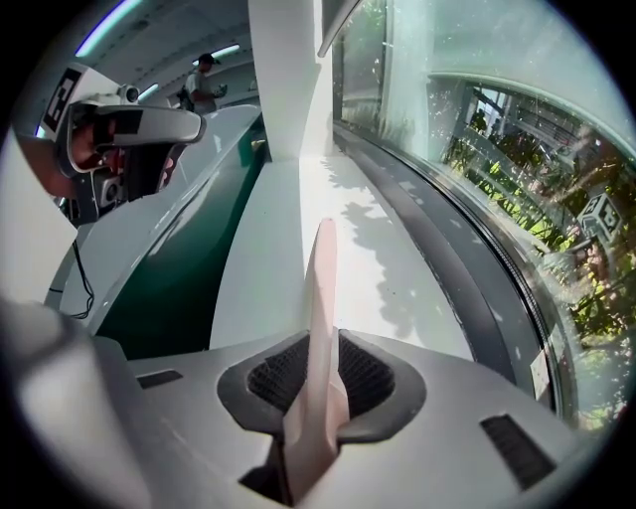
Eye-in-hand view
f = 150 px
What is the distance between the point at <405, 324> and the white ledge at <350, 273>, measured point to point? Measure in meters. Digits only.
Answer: 0.085
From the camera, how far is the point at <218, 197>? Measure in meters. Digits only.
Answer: 0.215
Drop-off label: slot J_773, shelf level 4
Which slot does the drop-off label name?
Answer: The label names slot J_773.
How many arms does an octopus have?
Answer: An octopus has eight arms.
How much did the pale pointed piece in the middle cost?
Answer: I can't tell its price from a photo.
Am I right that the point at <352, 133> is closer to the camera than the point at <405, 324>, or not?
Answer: no
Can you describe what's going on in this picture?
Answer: A wide, round view looks along a white surface next to a big window, with leafy shadows falling across it and greenery outside. A pale, upright piece sticks up from a grey and black mount in the foreground. On the left, a hand holds a device with a black-and-white marker on it, and a person in a cap stands further back.
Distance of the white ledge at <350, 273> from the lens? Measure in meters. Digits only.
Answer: 0.180
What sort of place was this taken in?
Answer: Indoors, beside a large window.
